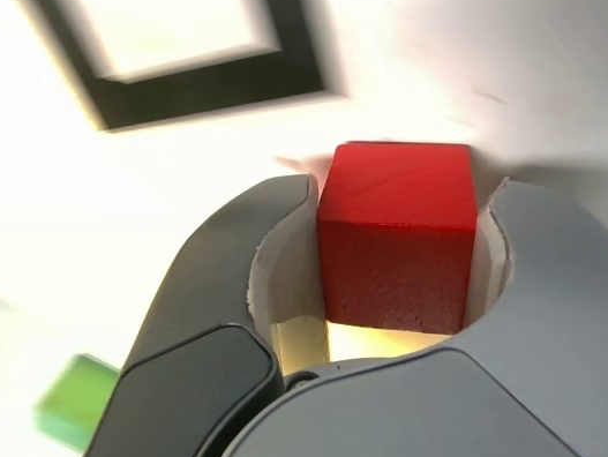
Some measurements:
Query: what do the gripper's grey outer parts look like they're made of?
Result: plastic, by the look of it
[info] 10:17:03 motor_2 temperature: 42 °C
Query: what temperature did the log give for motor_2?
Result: 42 °c
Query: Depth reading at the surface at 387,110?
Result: About 13.5 cm.
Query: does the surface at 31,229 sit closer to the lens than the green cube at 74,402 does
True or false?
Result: True.
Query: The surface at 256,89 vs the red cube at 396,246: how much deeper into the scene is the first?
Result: About 3.4 cm.
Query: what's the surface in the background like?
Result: it's a bright white surface, washed out by the light in places.
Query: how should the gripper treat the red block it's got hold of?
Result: keep a steady, even grip on both sides so it doesn't twist or slip out.
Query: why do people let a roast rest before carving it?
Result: resting lets the juices settle back into the meat, so less runs out when you cut it.
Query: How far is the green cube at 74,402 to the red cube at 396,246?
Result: About 25.4 cm.
